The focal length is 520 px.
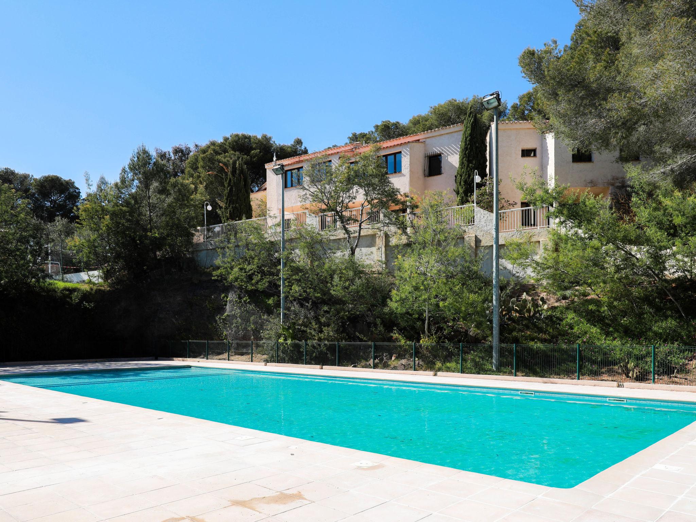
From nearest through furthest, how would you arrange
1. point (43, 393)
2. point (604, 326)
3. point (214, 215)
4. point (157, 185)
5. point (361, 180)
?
point (43, 393), point (604, 326), point (361, 180), point (157, 185), point (214, 215)

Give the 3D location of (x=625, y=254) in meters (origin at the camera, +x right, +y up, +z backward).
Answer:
(9.27, 0.22, -17.48)

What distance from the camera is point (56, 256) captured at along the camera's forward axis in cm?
4706

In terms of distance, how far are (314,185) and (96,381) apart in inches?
555

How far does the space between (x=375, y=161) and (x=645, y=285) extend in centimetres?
1384

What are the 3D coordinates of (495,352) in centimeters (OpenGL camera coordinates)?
(517, -322, -1831)

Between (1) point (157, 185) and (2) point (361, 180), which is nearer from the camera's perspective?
(2) point (361, 180)

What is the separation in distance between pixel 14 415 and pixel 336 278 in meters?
14.3

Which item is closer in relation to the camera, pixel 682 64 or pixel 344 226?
pixel 682 64

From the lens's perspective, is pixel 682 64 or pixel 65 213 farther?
pixel 65 213

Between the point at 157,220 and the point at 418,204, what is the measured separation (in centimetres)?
1800

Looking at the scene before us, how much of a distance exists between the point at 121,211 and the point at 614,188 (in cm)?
2894

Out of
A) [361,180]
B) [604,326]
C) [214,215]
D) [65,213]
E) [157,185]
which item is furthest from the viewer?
[65,213]

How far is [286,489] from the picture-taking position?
18.8 feet

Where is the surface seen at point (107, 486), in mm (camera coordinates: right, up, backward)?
(-2701, -2526, -5863)

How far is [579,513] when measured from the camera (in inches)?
194

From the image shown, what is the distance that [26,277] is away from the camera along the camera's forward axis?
96.0ft

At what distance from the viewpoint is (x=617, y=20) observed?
21391 millimetres

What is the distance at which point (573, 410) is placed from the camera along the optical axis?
1294 centimetres

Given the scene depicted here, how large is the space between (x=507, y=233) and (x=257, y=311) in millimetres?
14333

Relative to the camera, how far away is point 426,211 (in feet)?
74.3

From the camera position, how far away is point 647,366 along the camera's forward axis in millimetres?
15797

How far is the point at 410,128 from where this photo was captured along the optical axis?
1954 inches
